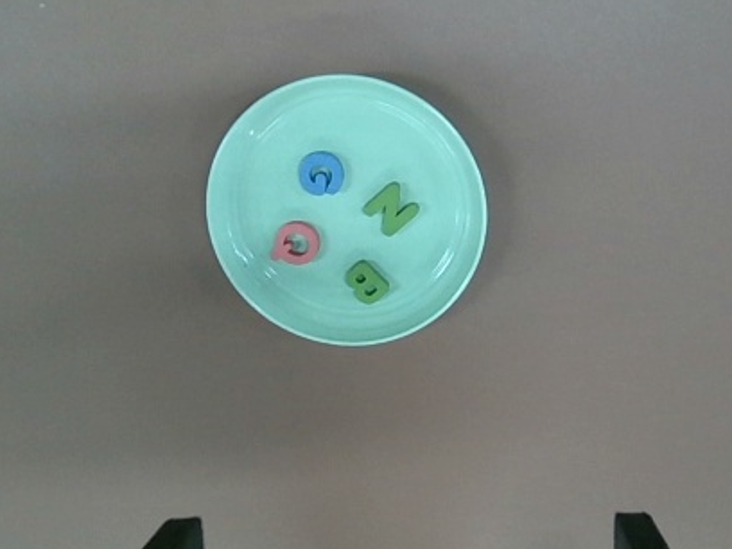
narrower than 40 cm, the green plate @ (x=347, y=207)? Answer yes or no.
Yes.
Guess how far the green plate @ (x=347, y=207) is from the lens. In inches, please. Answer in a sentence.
The depth of the green plate @ (x=347, y=207) is 20.1 in.
